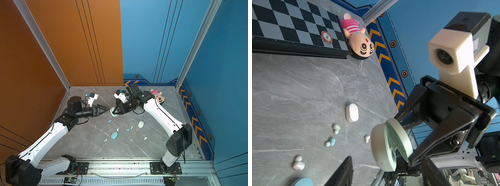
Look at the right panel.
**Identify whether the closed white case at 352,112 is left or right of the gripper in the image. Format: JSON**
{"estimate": "left"}

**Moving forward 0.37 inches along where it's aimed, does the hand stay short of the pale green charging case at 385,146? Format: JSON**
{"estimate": true}

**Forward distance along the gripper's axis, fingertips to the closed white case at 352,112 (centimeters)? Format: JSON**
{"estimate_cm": 27.8}

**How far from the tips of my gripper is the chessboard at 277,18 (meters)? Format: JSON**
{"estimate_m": 0.391}

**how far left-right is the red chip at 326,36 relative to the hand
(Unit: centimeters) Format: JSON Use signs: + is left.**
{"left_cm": 19.5}

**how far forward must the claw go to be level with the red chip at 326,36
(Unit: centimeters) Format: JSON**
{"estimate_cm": 37.1}

